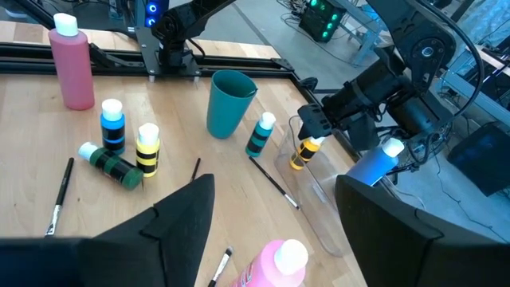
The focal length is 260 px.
> Would a rightward sideways sweep of the gripper, in the camera's view, be the direction that could clip the blue bottle seen at [112, 115]?
no
> Sweeping the gripper from the image's right edge toward its left edge, which object does it meet first, the cup seen at [233, 86] or the yellow bottle seen at [147, 140]?
the cup
> Splitting the image down the middle and listing items per half, on which half's list, right or left, does the yellow bottle seen at [147, 140] not appear?
right
> Would it be false to say the cup seen at [233, 86] is to the left of the blue bottle seen at [112, 115] from the camera's view?
yes
> Suppose the wrist-camera picture is spun 180 degrees. Of the yellow bottle seen at [147, 140] or the cup seen at [233, 86], which ends up closer to the image's top?
the yellow bottle
